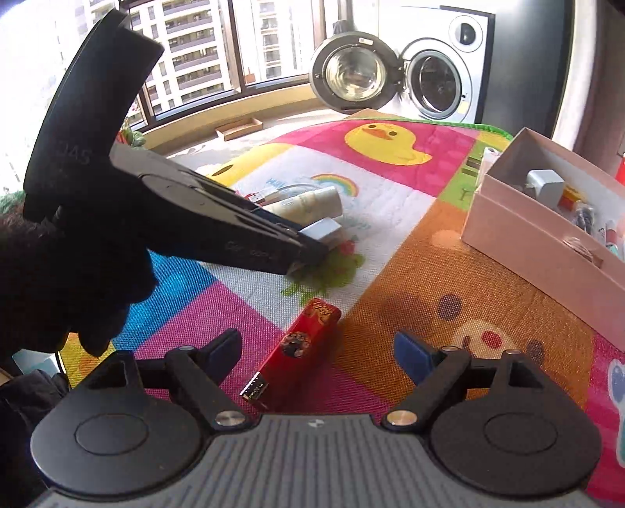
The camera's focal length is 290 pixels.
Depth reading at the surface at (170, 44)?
Maybe 1.398 m.
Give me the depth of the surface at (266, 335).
0.186 m, roughly.
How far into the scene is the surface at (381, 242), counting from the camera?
Roughly 0.241 m from the viewpoint.
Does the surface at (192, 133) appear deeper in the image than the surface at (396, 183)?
yes
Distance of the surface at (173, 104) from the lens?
About 1.698 m from the camera.
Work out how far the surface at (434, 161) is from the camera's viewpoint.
The surface at (434, 161) sits about 0.334 m away.
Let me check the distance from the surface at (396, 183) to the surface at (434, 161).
Roughly 0.083 m in a straight line.
